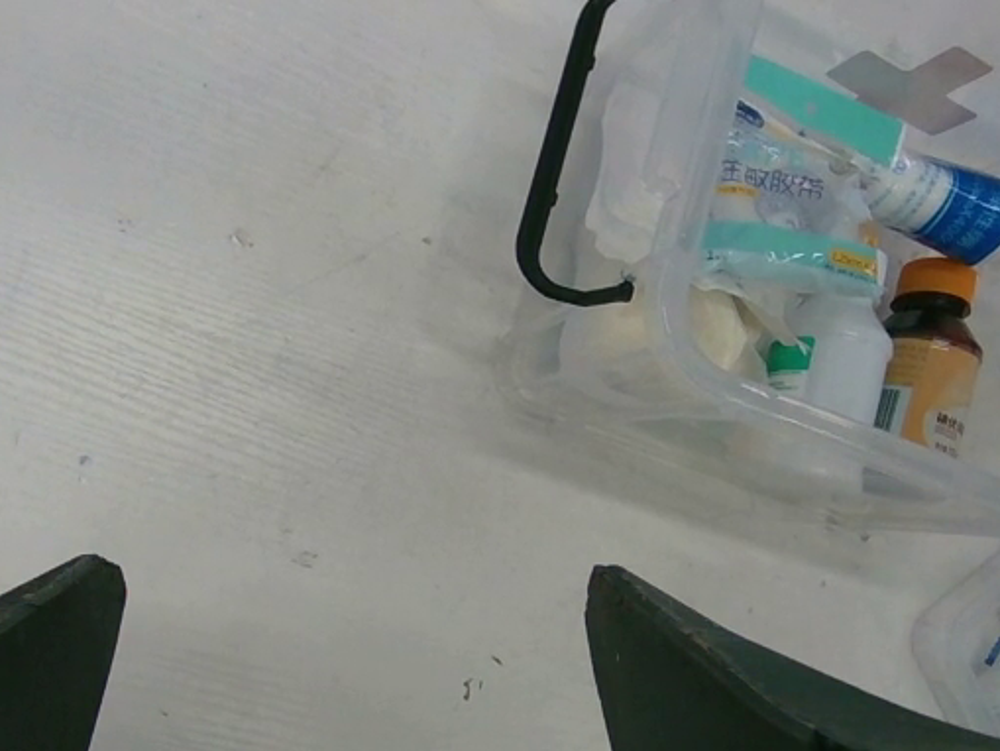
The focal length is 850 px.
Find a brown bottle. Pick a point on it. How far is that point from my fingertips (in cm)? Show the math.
Where the fingertips would meet: at (348, 579), depth ≈ 14.9 cm
Brown bottle: at (924, 394), depth ≈ 34.1 cm
Forward = object depth - fingertip depth = 34.1 - 14.9 = 19.2 cm
Right of the fingertips ≈ 22.6 cm
Down from the fingertips ≈ -5.3 cm
Distance = sqrt(forward^2 + right^2 + down^2) = sqrt(19.2^2 + 22.6^2 + (-5.3)^2) = 30.1 cm
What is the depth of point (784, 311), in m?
0.325
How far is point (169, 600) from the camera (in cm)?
30.4
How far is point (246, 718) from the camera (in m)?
0.311
